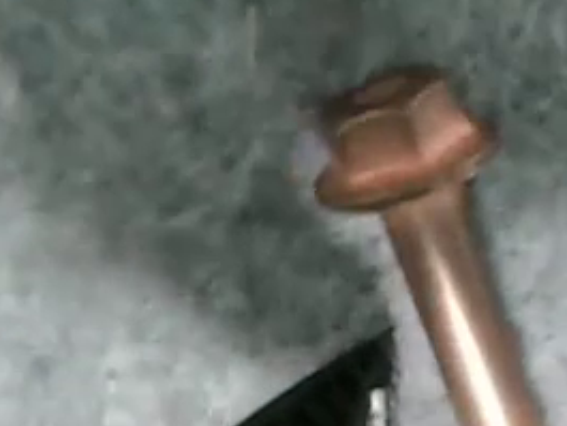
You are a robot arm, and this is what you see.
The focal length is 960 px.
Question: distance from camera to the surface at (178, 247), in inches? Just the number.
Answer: 4.6

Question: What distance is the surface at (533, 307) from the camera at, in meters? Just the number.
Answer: 0.118

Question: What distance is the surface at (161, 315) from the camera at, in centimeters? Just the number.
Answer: 11.8

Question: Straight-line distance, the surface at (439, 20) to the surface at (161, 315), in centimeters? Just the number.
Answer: 4.8

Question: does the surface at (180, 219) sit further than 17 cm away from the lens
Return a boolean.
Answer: false

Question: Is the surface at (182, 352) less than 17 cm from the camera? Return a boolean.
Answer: true

